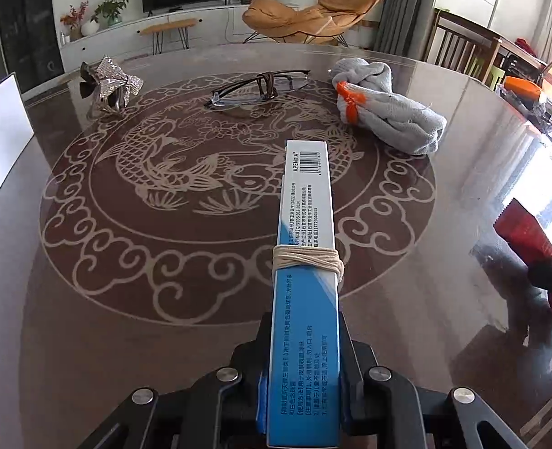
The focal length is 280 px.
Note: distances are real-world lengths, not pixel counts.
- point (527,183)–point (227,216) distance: 334 mm.
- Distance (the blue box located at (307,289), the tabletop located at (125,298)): 101 mm.
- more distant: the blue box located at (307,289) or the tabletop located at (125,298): The tabletop.
